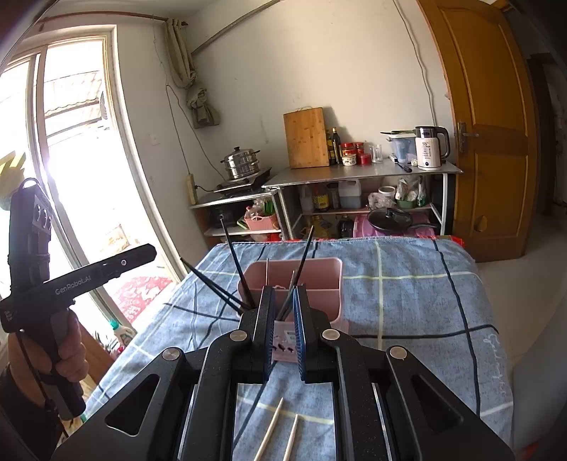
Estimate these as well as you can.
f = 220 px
**Say the depth of the surface at (288, 160). A rough figure will do.**
Close to 1.6 m.

**Out of the blue checked cloth @ (407, 294) and the surface at (160, 231), which one is the farther away?**
I think the surface at (160, 231).

**closer one? the surface at (258, 134) / the surface at (168, 184)**
The surface at (168, 184) is nearer.

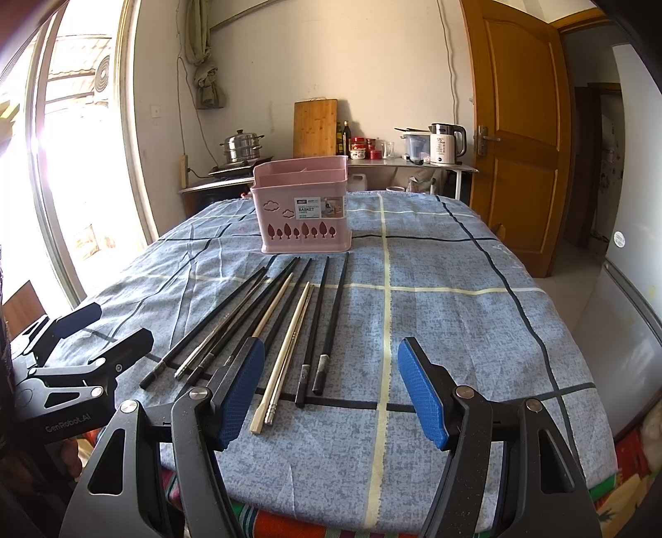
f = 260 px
**Say the depth of the door @ (521, 124). A rough figure will do.**
Close to 1.0 m.

**Out of the surface at (291, 468) and the surface at (533, 236), which one is the farther away?**
I think the surface at (533, 236).

**closer one? the surface at (257, 325) / the surface at (417, 221)**
The surface at (257, 325) is nearer.

